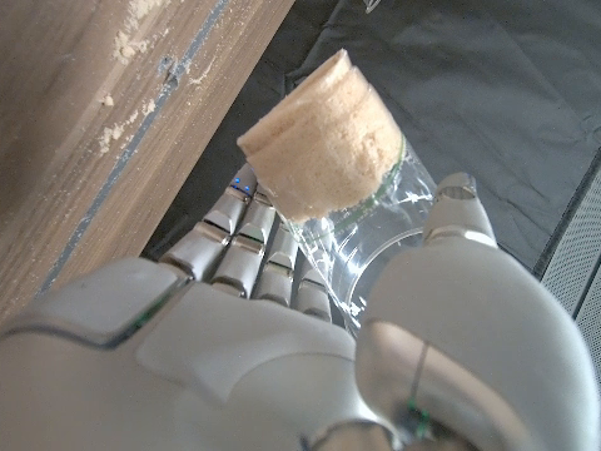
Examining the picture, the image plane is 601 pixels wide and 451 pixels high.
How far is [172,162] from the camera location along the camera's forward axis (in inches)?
16.00

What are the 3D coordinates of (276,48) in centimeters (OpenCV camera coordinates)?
(-4.6, -31.7, 55.2)

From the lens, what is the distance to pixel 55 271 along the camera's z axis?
26.7cm

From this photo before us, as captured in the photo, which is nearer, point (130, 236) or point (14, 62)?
point (14, 62)

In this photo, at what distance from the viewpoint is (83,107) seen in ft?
0.60

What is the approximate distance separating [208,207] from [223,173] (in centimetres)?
6.8

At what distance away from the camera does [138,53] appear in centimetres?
20.5

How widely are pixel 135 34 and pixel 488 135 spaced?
743 mm

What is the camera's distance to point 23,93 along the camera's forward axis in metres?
0.14

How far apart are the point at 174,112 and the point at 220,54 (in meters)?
0.09

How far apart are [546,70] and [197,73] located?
0.85 meters

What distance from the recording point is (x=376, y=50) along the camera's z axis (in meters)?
0.60

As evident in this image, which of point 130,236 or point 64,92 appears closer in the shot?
point 64,92

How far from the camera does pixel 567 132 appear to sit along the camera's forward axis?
2.353 feet

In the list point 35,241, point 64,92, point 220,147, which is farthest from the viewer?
point 220,147

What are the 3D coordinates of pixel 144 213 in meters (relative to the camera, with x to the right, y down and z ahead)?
(-0.232, -0.016, 0.422)

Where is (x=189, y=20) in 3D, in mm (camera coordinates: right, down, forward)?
(-94, -161, 244)

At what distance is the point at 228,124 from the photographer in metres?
0.55

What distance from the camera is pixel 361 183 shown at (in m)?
0.10

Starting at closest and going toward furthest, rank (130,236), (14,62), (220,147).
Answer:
(14,62) → (130,236) → (220,147)

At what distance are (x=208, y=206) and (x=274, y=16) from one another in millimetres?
330

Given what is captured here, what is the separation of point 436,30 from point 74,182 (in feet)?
2.39

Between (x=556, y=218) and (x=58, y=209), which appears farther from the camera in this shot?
(x=556, y=218)
